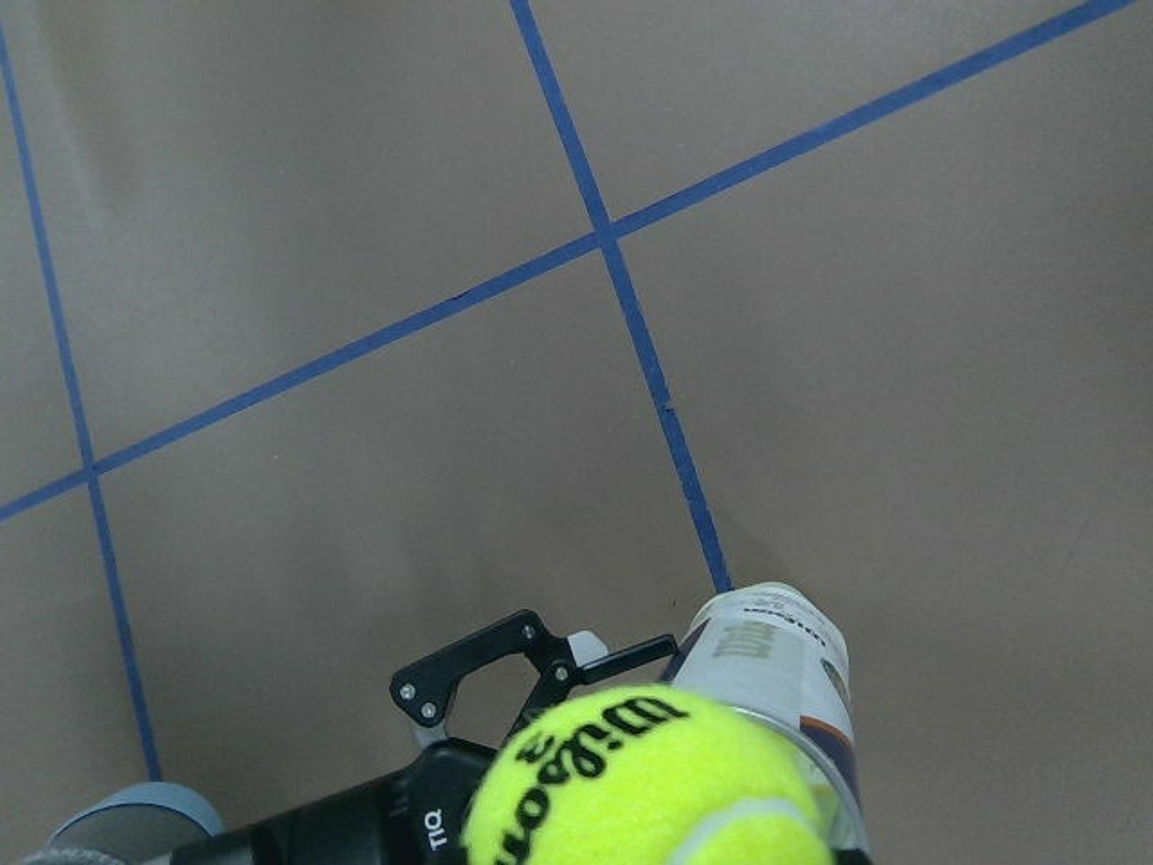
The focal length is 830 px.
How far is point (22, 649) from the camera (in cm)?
59.6
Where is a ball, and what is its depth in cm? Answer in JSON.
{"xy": [651, 773], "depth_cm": 12.9}
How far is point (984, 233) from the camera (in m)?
0.40
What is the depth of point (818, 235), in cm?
42.7
